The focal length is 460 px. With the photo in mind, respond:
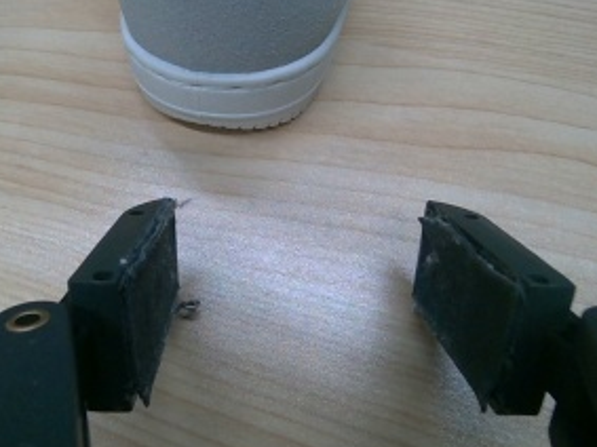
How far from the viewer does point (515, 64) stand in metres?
0.151

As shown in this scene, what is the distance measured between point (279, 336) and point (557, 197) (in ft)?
0.275

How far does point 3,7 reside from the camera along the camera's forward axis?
147 mm

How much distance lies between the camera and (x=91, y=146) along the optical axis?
12.3 centimetres

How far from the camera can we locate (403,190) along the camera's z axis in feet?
0.408

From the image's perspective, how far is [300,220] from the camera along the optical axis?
0.385 feet

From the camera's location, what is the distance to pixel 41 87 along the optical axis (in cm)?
13.1

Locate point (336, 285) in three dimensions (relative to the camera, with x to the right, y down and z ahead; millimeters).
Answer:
(9, 15, 110)

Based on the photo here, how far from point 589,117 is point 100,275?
0.475 feet

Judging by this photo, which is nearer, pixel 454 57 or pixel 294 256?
pixel 294 256

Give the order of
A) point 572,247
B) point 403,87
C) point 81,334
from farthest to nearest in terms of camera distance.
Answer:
1. point 403,87
2. point 572,247
3. point 81,334

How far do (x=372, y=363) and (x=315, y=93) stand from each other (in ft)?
0.247

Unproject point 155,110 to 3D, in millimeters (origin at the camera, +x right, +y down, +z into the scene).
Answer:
(-42, -33, 130)

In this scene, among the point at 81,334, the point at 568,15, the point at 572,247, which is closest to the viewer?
the point at 81,334

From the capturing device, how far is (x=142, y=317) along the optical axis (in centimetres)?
6.8

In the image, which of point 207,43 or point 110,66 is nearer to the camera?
point 207,43

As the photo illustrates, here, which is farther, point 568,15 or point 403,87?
point 568,15

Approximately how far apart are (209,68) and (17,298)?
2.77 inches

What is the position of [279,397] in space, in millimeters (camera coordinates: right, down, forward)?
(-4, 37, 96)

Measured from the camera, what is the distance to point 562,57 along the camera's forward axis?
0.507 ft

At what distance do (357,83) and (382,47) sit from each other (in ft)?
0.063

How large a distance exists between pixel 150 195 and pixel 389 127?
7.0 centimetres

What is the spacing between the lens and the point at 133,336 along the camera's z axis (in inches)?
2.50
